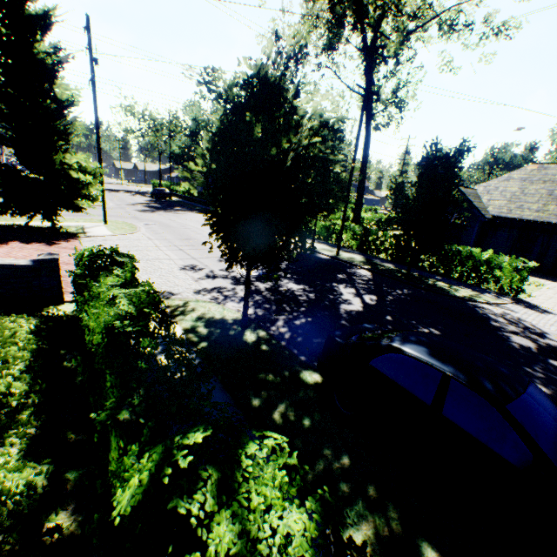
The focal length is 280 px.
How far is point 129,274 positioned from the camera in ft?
18.4

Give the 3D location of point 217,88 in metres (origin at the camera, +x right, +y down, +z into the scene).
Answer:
(-1.20, -3.73, 5.46)

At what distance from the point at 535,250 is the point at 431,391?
22.9 metres

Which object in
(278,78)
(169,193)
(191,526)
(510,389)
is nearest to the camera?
(191,526)

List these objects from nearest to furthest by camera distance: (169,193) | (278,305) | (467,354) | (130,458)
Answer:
(130,458) < (467,354) < (278,305) < (169,193)

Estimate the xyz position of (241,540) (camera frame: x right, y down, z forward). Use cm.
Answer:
(-22, 156, 166)

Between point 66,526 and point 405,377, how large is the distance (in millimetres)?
4385

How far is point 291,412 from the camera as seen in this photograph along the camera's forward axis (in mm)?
4859

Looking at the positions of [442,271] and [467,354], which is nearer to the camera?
[467,354]

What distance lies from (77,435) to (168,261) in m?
9.62

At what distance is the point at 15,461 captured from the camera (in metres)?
3.23

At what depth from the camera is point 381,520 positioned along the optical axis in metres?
3.39

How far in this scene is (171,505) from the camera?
72.8 inches

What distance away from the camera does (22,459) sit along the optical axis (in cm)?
329

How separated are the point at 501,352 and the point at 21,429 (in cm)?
1056

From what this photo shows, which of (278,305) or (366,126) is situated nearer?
(278,305)

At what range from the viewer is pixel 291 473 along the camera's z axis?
6.53 ft

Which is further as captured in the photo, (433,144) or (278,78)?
(433,144)

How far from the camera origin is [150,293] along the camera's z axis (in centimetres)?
501

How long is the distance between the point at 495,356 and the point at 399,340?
17.1 ft

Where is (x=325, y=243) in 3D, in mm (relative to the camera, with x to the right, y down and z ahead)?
(3648, -2711, 21422)

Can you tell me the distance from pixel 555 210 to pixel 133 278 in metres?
26.4

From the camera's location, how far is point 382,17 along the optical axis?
17406 mm
